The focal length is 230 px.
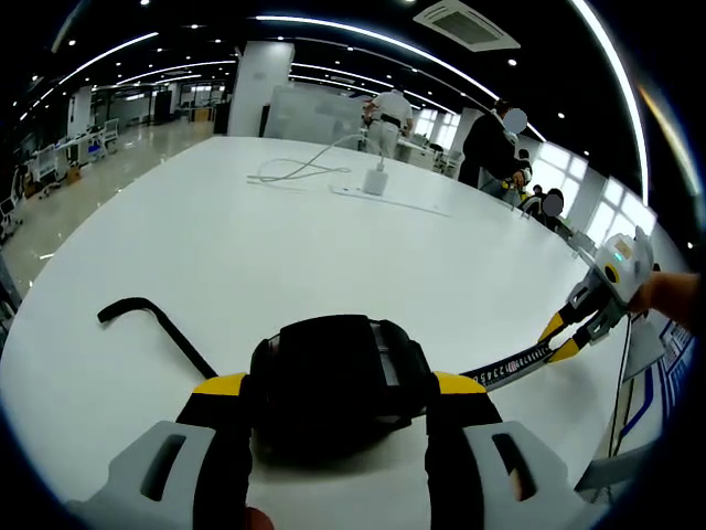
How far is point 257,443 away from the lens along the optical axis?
103mm

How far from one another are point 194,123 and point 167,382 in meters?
5.879

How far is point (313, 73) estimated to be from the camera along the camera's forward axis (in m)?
4.497

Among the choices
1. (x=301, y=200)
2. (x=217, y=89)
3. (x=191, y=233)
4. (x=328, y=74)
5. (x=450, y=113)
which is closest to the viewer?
(x=191, y=233)

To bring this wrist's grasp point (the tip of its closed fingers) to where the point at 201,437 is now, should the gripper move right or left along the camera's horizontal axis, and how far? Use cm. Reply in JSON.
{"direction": "left", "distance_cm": 5.0}

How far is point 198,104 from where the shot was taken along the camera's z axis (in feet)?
11.207

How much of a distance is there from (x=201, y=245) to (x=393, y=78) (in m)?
6.494

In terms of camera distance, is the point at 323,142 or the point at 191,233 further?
the point at 323,142

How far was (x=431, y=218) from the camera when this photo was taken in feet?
1.566

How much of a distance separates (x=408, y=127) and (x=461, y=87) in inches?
128.60

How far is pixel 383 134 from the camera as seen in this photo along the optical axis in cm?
226.1

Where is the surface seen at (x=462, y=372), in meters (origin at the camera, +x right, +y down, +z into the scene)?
(0.106, 0.095, 0.180)

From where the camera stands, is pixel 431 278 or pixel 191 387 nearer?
pixel 191 387

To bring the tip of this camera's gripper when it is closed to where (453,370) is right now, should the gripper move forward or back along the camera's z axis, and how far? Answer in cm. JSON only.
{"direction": "forward", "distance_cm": 6.5}

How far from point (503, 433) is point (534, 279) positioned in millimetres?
504

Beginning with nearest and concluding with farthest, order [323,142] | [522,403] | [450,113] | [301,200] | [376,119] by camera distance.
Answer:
[522,403] < [301,200] < [323,142] < [376,119] < [450,113]

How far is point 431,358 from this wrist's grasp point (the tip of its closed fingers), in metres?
0.104

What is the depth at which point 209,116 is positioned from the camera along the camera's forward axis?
143.72 inches

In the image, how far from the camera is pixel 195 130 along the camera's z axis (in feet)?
11.640

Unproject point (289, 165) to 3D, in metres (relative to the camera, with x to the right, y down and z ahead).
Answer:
(-0.149, -0.269, 0.549)

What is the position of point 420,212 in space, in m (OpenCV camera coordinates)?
(0.162, -0.125, 0.489)

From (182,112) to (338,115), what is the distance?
529.3cm

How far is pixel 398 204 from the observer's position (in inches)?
19.18

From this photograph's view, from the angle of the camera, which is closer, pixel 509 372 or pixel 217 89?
pixel 509 372

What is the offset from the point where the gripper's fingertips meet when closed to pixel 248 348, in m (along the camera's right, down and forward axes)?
(-0.077, 0.000, 0.040)

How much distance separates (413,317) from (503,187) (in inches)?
55.95

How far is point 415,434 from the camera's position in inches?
5.09
